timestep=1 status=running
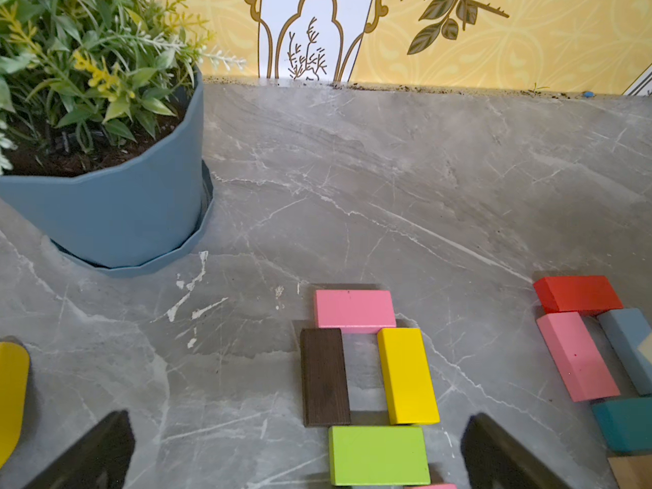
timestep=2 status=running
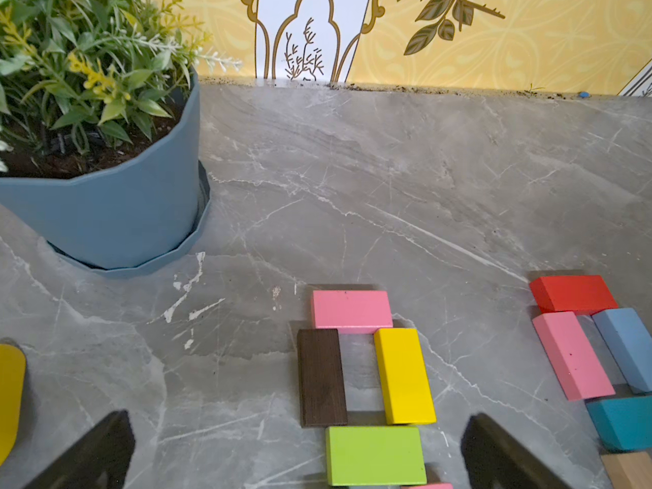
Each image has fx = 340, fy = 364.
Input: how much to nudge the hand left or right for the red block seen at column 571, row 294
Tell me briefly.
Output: Looks like 23.9 cm to the right.
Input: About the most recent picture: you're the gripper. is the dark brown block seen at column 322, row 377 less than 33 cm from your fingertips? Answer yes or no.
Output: yes
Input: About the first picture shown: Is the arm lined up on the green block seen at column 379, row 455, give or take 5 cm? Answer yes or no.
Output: no
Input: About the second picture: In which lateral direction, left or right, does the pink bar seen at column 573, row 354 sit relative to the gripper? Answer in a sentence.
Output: That's right.
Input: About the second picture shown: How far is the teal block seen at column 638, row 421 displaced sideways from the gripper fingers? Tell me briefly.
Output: 24.7 cm to the right, more or less.
